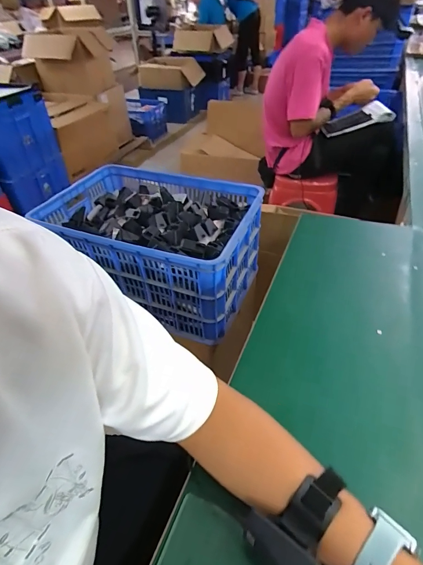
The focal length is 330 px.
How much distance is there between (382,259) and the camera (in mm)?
664

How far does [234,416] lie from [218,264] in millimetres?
416

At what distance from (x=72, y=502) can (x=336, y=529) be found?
261 millimetres

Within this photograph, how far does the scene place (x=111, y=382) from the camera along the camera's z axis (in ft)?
0.929

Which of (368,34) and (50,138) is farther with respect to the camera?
(50,138)

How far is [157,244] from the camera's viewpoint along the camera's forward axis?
0.865 meters

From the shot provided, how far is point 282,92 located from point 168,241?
908mm

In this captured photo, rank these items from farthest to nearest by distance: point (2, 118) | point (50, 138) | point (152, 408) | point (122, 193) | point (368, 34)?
point (50, 138) > point (2, 118) > point (368, 34) > point (122, 193) > point (152, 408)

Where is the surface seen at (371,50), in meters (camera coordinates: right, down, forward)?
(1.104, -1.599, 2.277)

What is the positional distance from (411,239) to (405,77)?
1.933m

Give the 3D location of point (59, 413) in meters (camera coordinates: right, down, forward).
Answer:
(-0.122, 0.106, 0.266)

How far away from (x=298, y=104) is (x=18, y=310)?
4.434ft

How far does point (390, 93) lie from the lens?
6.253 feet

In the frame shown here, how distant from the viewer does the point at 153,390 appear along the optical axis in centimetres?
31.9

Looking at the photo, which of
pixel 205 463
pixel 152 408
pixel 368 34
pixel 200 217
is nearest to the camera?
pixel 152 408

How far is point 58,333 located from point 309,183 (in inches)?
58.44

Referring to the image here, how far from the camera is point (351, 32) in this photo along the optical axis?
4.202ft

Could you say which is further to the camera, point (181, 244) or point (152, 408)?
point (181, 244)

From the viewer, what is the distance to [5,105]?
1910mm

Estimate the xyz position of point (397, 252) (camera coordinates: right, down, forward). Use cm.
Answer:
(37.6, -6.1, 66.6)

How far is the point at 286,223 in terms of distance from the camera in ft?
3.733

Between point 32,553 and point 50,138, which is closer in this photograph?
point 32,553

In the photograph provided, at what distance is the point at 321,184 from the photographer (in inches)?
59.62
